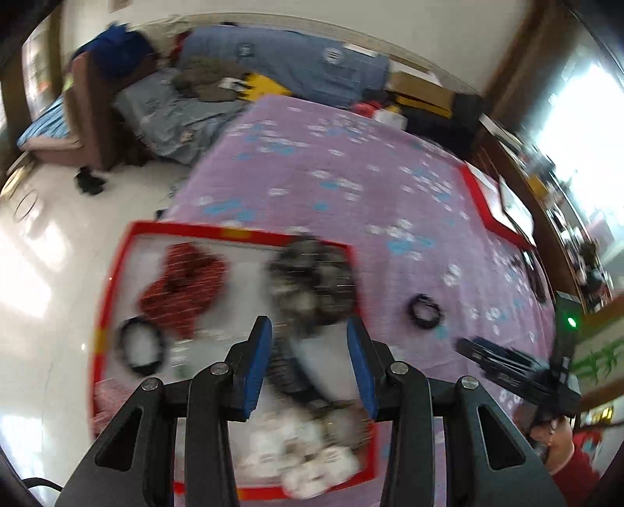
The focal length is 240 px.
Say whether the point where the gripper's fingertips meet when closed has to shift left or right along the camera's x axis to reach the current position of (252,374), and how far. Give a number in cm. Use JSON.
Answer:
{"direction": "left", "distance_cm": 2.1}

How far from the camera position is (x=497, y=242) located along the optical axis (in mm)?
447

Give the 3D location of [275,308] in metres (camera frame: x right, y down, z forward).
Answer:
(-0.036, 0.049, 0.242)

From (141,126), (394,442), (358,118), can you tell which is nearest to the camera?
(394,442)

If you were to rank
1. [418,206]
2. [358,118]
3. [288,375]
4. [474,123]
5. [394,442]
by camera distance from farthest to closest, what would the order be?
1. [474,123]
2. [358,118]
3. [418,206]
4. [288,375]
5. [394,442]

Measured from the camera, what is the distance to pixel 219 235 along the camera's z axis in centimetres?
24.9

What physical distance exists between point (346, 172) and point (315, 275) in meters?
0.254

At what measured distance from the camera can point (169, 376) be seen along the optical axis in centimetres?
17.4

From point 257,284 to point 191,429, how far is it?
0.205 meters

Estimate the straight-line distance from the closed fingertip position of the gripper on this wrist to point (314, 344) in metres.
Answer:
0.116

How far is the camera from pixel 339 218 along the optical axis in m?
0.342

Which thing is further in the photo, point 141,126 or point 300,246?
point 141,126

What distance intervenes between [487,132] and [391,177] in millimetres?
1146

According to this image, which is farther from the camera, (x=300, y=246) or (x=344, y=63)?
(x=344, y=63)

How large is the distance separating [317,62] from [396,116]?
0.649m

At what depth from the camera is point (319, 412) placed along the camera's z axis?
0.187m

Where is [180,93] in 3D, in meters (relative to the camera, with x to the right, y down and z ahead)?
(-0.828, -1.064, 1.081)

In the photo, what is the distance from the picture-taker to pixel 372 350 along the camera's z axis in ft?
0.296

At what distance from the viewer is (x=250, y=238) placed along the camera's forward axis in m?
0.259

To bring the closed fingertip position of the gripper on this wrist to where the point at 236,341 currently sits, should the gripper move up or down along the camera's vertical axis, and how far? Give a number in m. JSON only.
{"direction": "down", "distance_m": 0.042}

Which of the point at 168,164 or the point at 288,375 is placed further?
the point at 168,164

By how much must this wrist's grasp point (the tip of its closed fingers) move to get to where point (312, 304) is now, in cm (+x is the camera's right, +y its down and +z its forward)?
(0.2, 0.6, 9.3)

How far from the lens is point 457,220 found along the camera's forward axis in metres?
0.435

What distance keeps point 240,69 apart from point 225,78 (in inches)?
4.51

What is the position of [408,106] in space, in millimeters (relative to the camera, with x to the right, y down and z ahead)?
(536, -840, 1032)

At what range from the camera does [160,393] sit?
2.37 inches

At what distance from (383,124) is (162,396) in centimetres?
68.3
